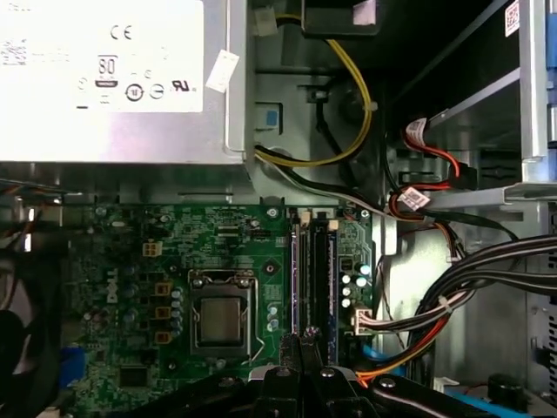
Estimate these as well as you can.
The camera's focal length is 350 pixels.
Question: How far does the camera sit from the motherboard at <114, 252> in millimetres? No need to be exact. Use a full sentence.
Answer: Relative to the camera, the motherboard at <114, 252> sits at a depth of 264 mm.

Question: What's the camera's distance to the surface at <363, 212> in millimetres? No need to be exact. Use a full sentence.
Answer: In this image, the depth of the surface at <363, 212> is roughly 269 mm.

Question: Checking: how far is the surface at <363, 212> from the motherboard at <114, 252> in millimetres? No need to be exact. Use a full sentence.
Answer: The actual distance between the surface at <363, 212> and the motherboard at <114, 252> is close to 195 mm.

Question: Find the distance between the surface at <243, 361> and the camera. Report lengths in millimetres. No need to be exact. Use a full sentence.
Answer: From the viewpoint of this photo, the surface at <243, 361> is 263 mm away.

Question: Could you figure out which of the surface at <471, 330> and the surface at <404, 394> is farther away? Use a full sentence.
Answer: Depth comparison of the surface at <471, 330> and the surface at <404, 394>: the farther is the surface at <471, 330>.

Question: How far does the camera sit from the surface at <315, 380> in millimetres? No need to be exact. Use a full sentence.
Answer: The estimated depth of the surface at <315, 380> from the camera is 111 mm.

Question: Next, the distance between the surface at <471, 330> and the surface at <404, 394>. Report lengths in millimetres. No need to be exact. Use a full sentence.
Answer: The straight-line distance between the surface at <471, 330> and the surface at <404, 394> is 234 mm.

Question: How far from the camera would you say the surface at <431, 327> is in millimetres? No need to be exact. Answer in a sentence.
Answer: The distance from the camera to the surface at <431, 327> comes out to 222 mm.

